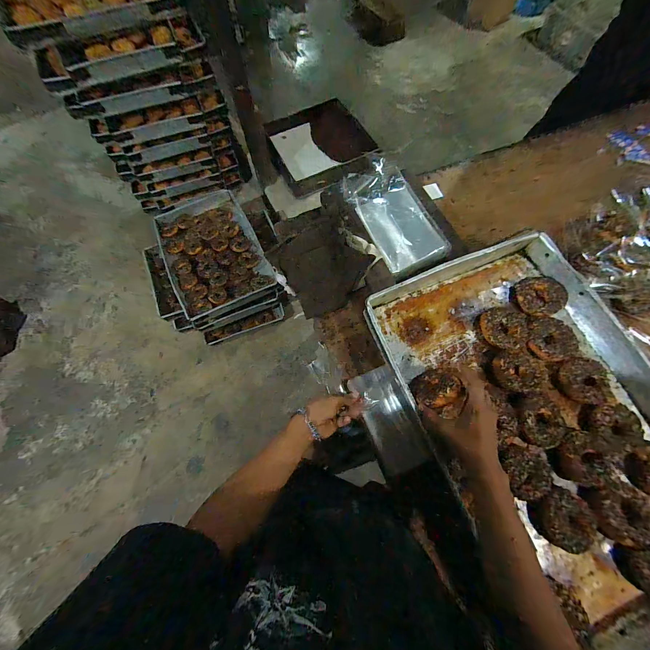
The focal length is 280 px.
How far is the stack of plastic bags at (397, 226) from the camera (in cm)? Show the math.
Edge pixels: (371, 160), (441, 261)
Real size ≈ 27.8 cm
Size in pixels = √((441 - 371)² + (261 - 160)²) = 123 px
Depth = focal length × real size / size in pixels = 280 × 27.8 / 123 = 63.3 cm
